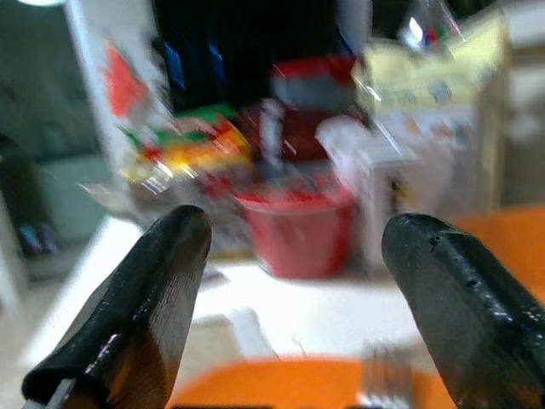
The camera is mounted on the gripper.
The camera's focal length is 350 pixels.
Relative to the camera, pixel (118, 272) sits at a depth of 7 centimeters.
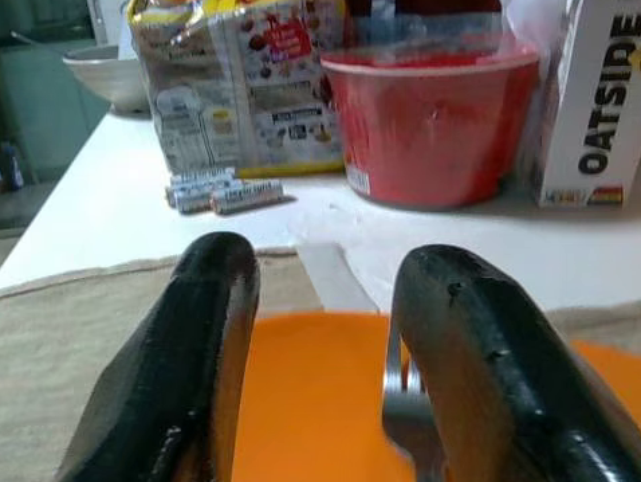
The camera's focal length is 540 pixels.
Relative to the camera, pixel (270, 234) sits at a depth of 31 centimeters.
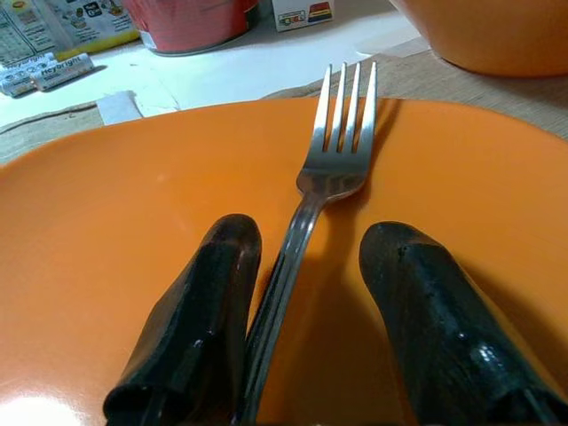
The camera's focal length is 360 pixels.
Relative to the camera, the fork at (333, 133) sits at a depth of 15 centimeters.
